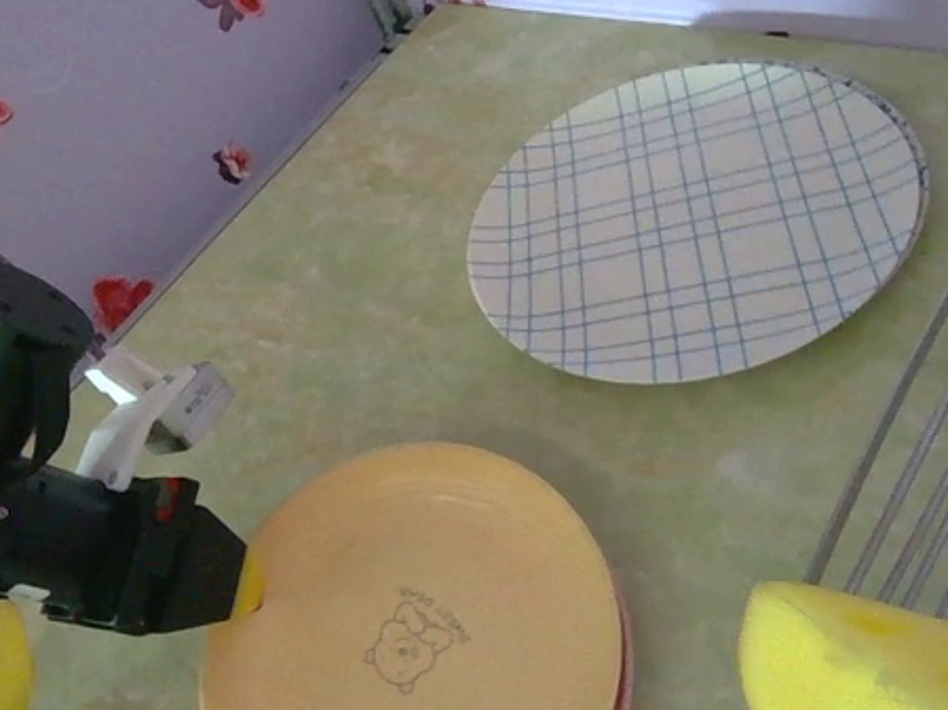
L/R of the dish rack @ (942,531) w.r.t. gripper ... right
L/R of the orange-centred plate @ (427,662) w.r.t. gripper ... right
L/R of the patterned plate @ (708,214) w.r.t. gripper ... right
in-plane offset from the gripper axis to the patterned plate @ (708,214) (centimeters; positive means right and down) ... (19.8, 7.9)
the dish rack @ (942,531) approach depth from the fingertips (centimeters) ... 20.7
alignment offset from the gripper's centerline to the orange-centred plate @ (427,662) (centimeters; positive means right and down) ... (2.6, 24.6)
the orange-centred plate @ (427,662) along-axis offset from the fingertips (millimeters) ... 217
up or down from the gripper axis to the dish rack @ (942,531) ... down
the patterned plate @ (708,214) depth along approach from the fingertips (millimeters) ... 394
